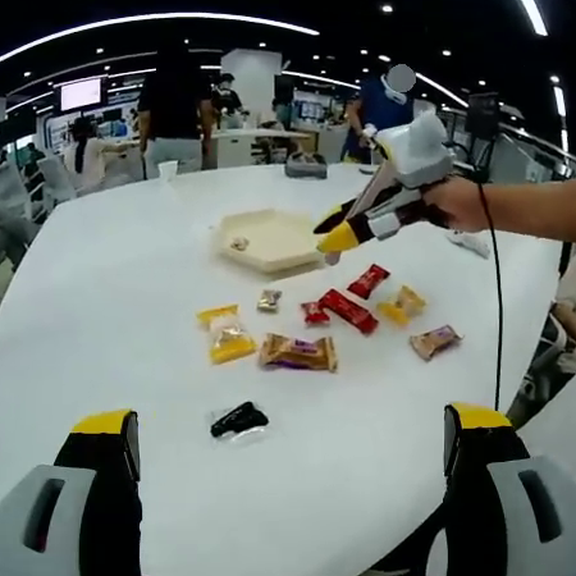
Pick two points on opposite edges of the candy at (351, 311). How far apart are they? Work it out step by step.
True size ≈ 8.3 cm
Edges: (325, 294), (375, 328)
Size in pixels = √((375 - 325)² + (328 - 294)²) = 60 px
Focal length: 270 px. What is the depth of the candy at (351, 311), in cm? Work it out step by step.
Depth = focal length × true size / size in pixels = 270 × 8.3 / 60 = 37.4 cm
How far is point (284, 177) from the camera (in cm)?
96.9
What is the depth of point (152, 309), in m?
0.344
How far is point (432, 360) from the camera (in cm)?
30.2
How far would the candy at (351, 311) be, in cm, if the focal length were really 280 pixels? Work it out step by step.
Depth = focal length × true size / size in pixels = 280 × 8.3 / 60 = 38.7 cm
